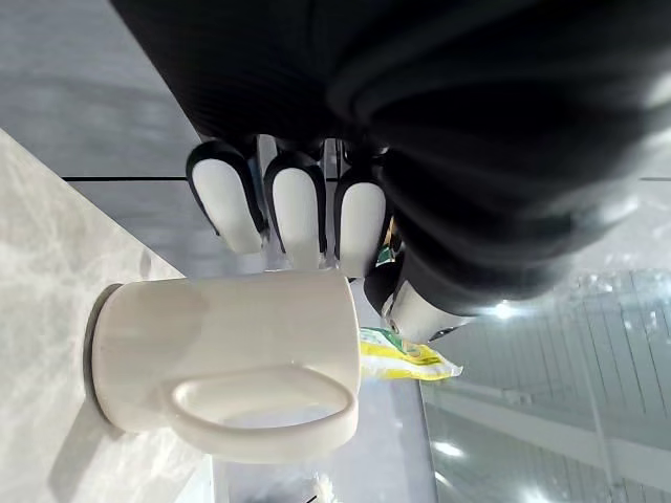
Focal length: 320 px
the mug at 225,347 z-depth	11.0 centimetres
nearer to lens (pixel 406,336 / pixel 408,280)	Pixel 408,280
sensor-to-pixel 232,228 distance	10.3 centimetres
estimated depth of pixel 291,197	9.1 centimetres
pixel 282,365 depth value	10.7 centimetres
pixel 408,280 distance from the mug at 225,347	6.6 centimetres
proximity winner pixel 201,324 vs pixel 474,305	Pixel 474,305
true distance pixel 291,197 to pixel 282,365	5.5 centimetres
